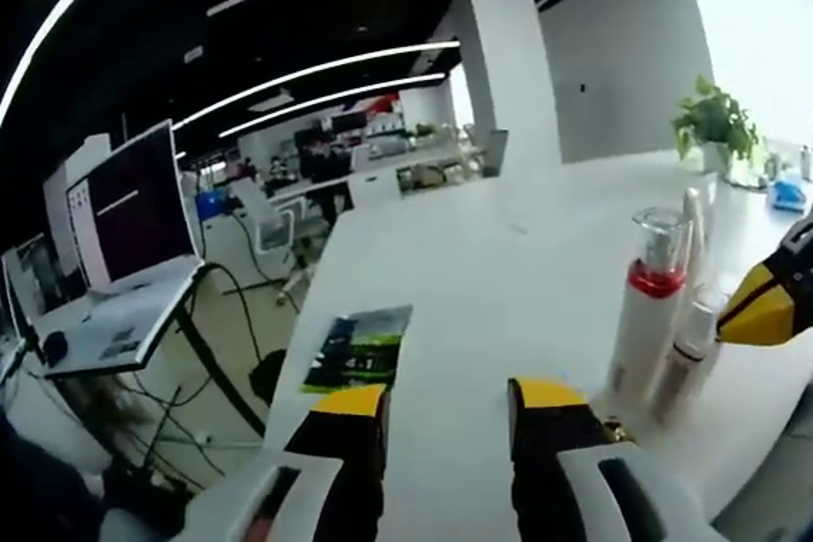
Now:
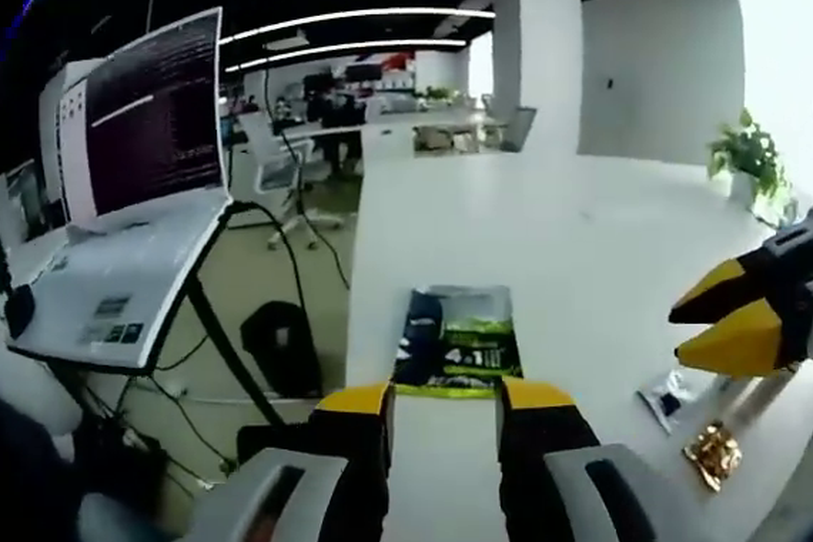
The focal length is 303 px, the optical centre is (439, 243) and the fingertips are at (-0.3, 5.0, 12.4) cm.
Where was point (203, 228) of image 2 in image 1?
[184, 283]
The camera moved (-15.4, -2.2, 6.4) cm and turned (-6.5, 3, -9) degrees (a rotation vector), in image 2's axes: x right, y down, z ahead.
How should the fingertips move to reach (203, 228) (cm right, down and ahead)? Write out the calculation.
In image 1: (184, 283)
Lens distortion: too large to triangulate
Estimated depth ≈ 23.7 cm
Right of the camera ≈ -23.8 cm
Down from the camera ≈ -1.4 cm
Offset = (right, down, depth) − fingertips = (-23.8, -1.4, 23.7) − (-0.3, 5.0, 12.4) = (-23.5, -6.4, 11.3) cm
Would closing now pinch that exact spot? no
